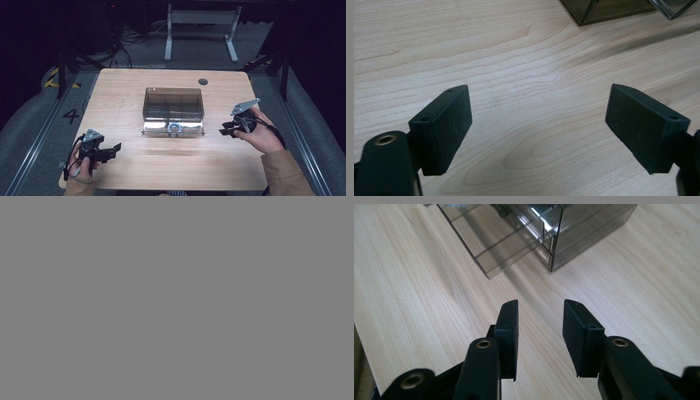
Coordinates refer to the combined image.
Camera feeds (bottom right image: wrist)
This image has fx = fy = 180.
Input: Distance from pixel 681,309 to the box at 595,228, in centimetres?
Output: 14.1 cm
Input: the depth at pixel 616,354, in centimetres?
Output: 6.2 cm
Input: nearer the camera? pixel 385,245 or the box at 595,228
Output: The box at 595,228
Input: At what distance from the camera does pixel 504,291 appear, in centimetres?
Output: 22.6 cm
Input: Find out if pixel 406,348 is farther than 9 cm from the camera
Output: Yes
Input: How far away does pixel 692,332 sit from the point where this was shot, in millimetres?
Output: 201 mm
